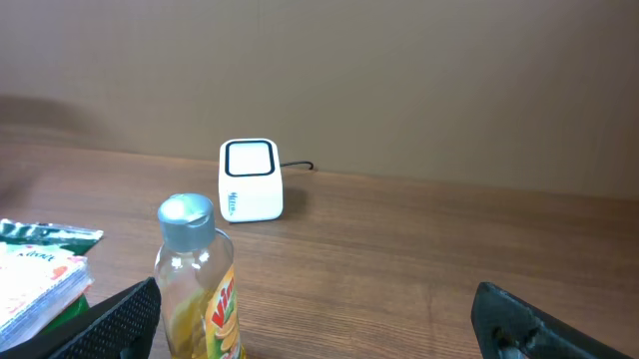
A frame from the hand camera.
Q: how much do we shift the wrist sideways to center the fingers on the white scanner at pixel 252,192
I need it in metres.
A: left 0.092 m
Q: How far forward is the white scanner at pixel 252,192, measured from the fingertips along where the gripper points in metres?
A: 0.332 m
